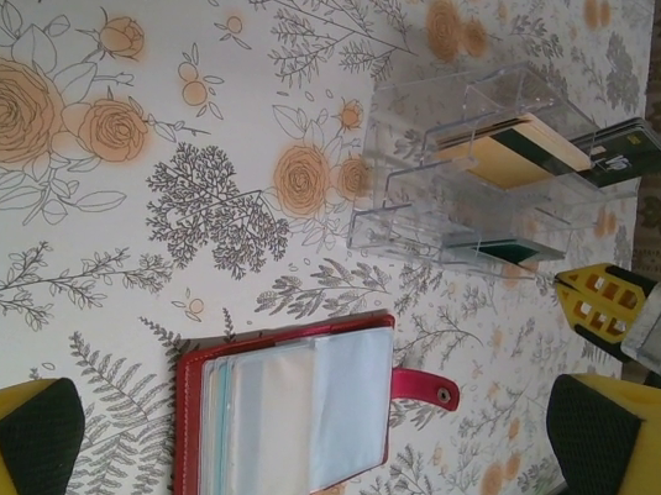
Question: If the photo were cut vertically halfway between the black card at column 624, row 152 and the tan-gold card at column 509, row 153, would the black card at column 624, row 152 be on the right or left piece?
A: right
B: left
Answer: A

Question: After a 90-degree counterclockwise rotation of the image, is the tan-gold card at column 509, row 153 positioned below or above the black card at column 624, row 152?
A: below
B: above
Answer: A

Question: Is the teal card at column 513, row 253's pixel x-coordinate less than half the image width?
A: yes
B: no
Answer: B

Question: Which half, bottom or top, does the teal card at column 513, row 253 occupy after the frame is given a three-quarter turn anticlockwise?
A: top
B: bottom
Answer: B

